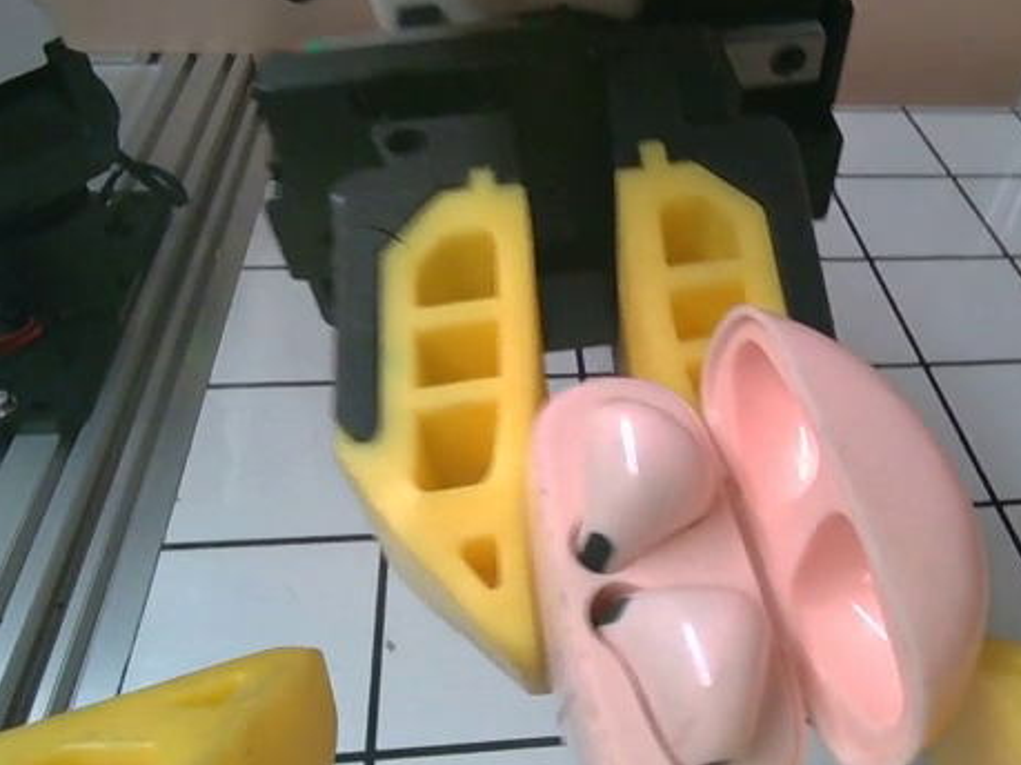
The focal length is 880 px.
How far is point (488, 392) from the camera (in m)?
0.11
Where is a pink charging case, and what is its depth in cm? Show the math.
Pixel: (837, 523)
Endpoints: (551, 657), (957, 480)
Span in pixels = sqrt((957 - 551)**2 + (657 - 480)**2) = 443 px
True span ~ 4.2 cm
Distance = focal length * true span / span in pixels = 880 * 4.2 / 443 = 8.3 cm
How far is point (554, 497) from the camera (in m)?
0.09
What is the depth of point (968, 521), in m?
0.08
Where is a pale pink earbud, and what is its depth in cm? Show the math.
Pixel: (695, 643)
Endpoints: (661, 589), (751, 745)
Span in pixels = sqrt((751 - 661)**2 + (745 - 589)**2) = 180 px
True span ~ 1.5 cm
Distance = focal length * true span / span in pixels = 880 * 1.5 / 180 = 7.3 cm
